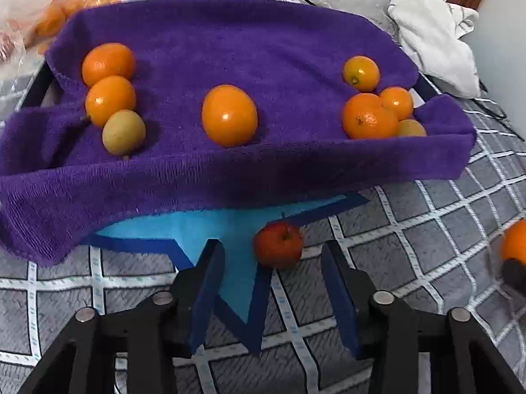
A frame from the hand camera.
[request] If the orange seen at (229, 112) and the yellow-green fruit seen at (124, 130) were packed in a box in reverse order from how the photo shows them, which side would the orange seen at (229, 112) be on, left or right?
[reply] left
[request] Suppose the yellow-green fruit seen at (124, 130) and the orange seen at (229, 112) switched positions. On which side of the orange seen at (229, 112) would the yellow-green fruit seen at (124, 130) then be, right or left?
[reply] right
